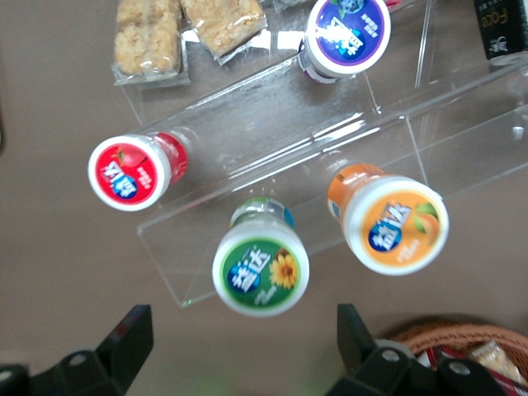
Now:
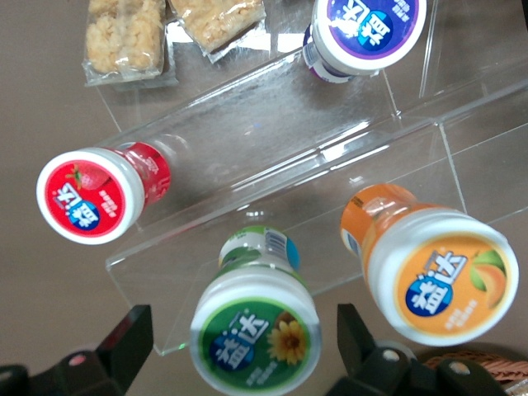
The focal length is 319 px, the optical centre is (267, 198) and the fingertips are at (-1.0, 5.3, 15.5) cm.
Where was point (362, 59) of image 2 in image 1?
[342, 66]
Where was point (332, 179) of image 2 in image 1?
[321, 161]
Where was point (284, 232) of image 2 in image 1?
[282, 203]
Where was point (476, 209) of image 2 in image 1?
[436, 185]
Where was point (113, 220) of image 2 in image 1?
[147, 191]
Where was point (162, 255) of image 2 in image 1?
[184, 222]
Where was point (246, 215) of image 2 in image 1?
[251, 192]
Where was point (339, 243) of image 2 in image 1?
[327, 213]
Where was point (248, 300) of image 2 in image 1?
[255, 239]
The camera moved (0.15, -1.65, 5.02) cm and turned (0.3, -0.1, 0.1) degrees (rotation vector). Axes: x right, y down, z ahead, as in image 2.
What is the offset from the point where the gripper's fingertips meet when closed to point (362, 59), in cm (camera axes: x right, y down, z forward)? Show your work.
Same point in image 1: (342, 66)
Lens distortion: small
With the camera's turn undone = (342, 66) rotated by (-0.3, 0.1, -0.1) degrees = (342, 68)
Disparity in x = 342 - 362 = -20 px
Pixels from centre = 342 - 267 = 75 px
Depth = (focal length * move right - pixels from centre * move ahead) / disparity = (319 * 0.15 - 75 * 5.02) / (-20) = (47.85 - 376.5) / (-20) = -328.65 / (-20) = 16.4 cm
Right of the camera = (x - centre x) * depth / focal length = (362 - 267) * 16.4 / 319 = 4.9 cm
Down from the camera = (y - centre y) * depth / focal length = (59 - 198) * 16.4 / 319 = -7.1 cm
Offset = (right, down, depth) - fingertips = (4.9, -7.1, 16.4) - (-1.0, 5.3, 15.5) = (5.9, -12.4, 0.9) cm
Between the fingers? no
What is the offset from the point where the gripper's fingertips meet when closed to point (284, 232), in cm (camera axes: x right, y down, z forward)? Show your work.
Same point in image 1: (282, 203)
Lens distortion: small
With the camera's turn undone = (282, 203) rotated by (-0.3, 0.1, -0.1) degrees = (283, 205)
Disparity in y = 205 - 232 = -27 px
Pixels from centre = 205 - 198 = 7 px
Depth = (focal length * move down - pixels from centre * move ahead) / disparity = (319 * (-1.65) - 7 * 5.02) / (-27) = (-526.35 - 35.14) / (-27) = -561.49 / (-27) = 20.8 cm
Right of the camera = (x - centre x) * depth / focal length = (284 - 267) * 20.8 / 319 = 1.1 cm
Down from the camera = (y - centre y) * depth / focal length = (232 - 198) * 20.8 / 319 = 2.2 cm
Offset = (right, down, depth) - fingertips = (1.1, 2.2, 20.8) - (-1.0, 5.3, 15.5) = (2.1, -3.1, 5.3) cm
Between the fingers? no
